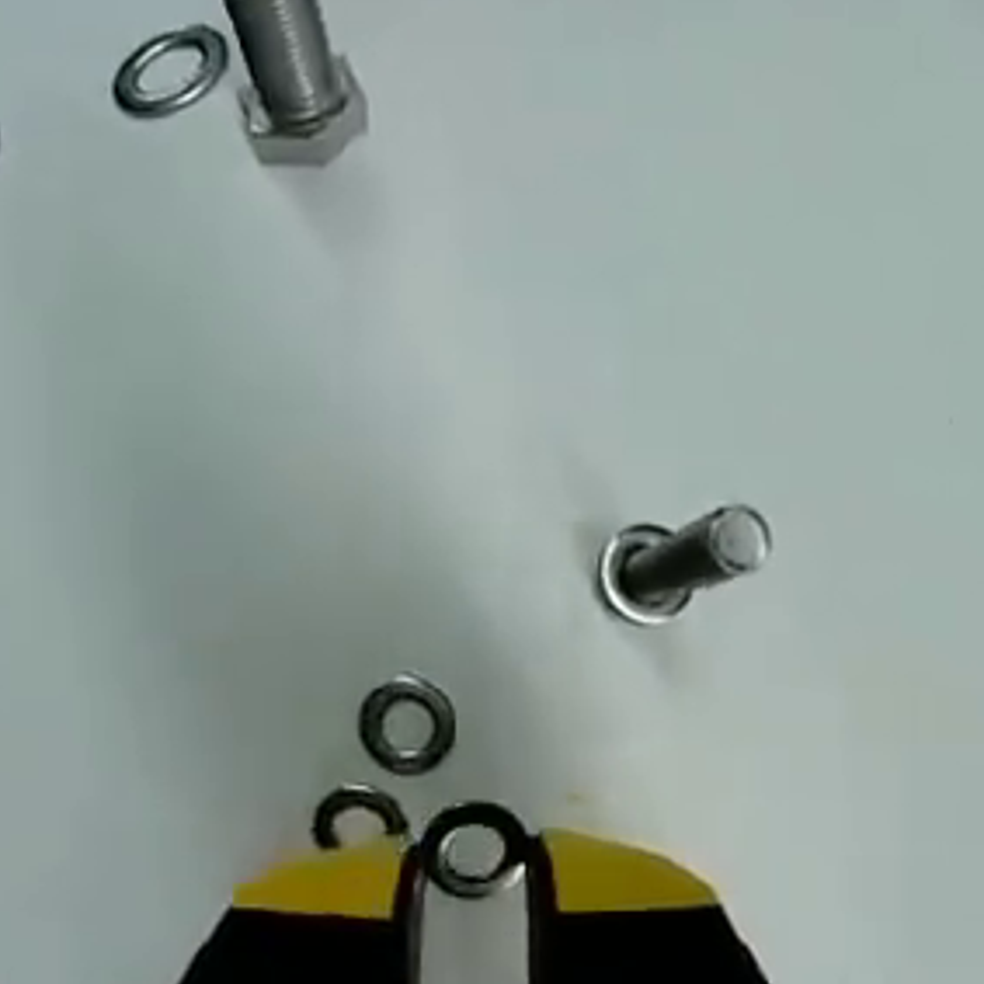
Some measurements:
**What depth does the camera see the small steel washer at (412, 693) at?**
0.145 metres.

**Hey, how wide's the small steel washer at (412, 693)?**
0.019 metres.

